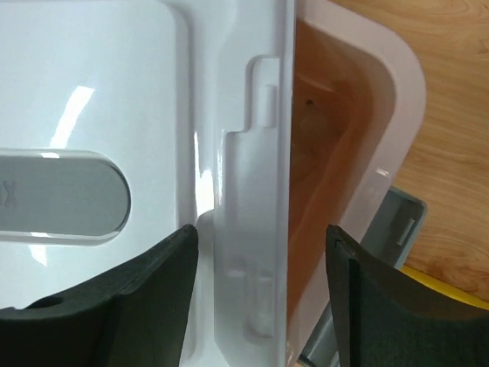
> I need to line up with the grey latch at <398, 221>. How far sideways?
6.2 cm to the right
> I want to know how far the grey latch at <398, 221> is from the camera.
Around 17.2 cm
